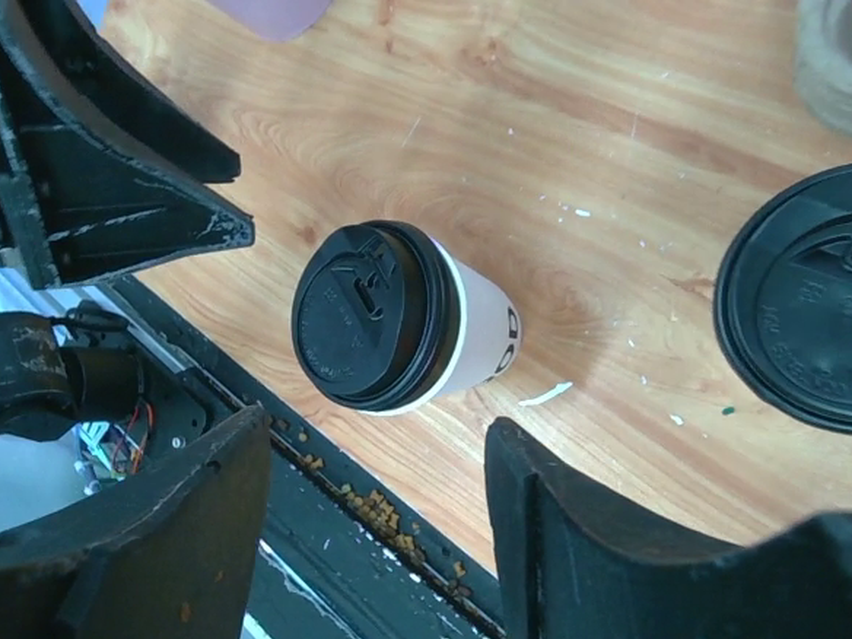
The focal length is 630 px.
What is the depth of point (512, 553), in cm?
10.8
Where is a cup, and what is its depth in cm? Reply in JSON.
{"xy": [404, 324], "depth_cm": 26.6}
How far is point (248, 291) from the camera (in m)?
0.486
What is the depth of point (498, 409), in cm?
37.9
